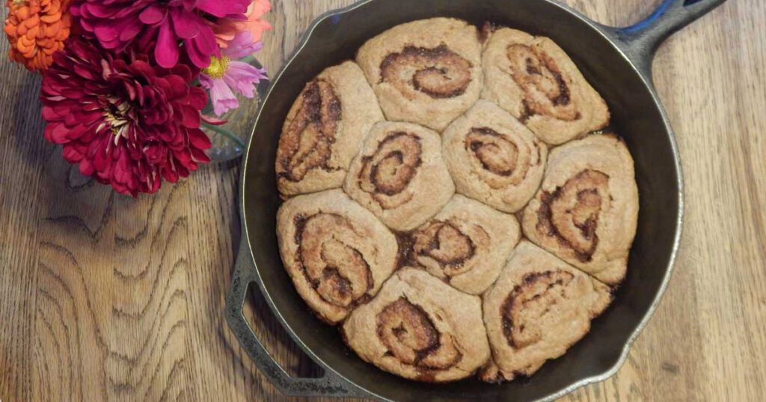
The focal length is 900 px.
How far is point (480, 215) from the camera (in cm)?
57.1
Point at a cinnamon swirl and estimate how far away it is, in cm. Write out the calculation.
Position in the image: (586, 207)
Edge pixels: (585, 271), (589, 136)
Size in the image = sqrt((589 - 585)^2 + (271 - 136)^2) = 135 px
Physical size: about 8.6 cm
Depth = focal length * physical size / size in the image = 900 * 8.6 / 135 = 57.3 cm
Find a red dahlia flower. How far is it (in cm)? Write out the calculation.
Position in the image: (124, 117)
Edge pixels: (44, 74), (205, 161)
Size in the image = sqrt((205 - 44)^2 + (161 - 74)^2) = 183 px
Physical size: about 9.7 cm
Depth = focal length * physical size / size in the image = 900 * 9.7 / 183 = 47.7 cm
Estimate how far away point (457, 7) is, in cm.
60.9
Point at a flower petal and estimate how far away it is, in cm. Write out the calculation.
Position in the image: (166, 47)
Edge pixels: (165, 21), (167, 67)
Size in the image = sqrt((167 - 165)^2 + (67 - 21)^2) = 46 px
Physical size: about 2.4 cm
Depth = focal length * physical size / size in the image = 900 * 2.4 / 46 = 47.0 cm
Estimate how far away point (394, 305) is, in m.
0.574
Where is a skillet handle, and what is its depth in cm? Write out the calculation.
Position in the image: (259, 347)
Edge pixels: (231, 279), (316, 395)
Size in the image = sqrt((316 - 231)^2 + (395 - 279)^2) = 144 px
Physical size: about 9.0 cm
Depth = focal length * physical size / size in the image = 900 * 9.0 / 144 = 56.2 cm
